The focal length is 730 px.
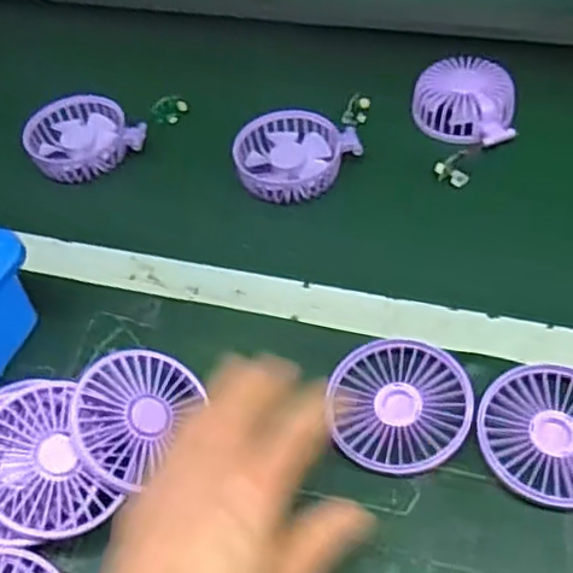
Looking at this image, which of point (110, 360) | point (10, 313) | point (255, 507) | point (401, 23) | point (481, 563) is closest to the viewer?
point (255, 507)

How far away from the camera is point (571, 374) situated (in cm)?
44.3

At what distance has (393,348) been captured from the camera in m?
0.47

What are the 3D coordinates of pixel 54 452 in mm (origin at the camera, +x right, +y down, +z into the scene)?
(-130, 93, 407)

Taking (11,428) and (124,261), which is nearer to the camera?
(11,428)

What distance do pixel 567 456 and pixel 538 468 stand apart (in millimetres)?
19

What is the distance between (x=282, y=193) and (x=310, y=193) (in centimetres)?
2.3

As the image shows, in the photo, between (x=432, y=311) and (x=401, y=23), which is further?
(x=401, y=23)

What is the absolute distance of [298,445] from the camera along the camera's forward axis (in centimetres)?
34.6

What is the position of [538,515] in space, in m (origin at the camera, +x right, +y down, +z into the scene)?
(0.142, 0.129, 0.406)

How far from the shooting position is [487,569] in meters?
0.39

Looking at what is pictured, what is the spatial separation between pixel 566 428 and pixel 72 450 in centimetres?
28.5

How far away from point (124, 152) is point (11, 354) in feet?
0.75

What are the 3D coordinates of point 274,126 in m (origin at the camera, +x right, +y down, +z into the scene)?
(-0.010, -0.139, 0.636)

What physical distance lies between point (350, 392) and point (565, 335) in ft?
0.50

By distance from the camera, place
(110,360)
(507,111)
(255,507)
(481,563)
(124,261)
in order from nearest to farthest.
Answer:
(255,507) → (481,563) → (110,360) → (124,261) → (507,111)

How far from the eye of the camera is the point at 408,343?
0.47 meters

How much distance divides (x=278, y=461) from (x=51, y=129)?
1.460 feet

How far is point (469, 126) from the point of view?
2.051 ft

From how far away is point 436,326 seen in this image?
0.50 metres

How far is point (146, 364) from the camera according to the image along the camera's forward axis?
44.6 centimetres

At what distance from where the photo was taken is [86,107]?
0.68 m

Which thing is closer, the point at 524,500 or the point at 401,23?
the point at 524,500
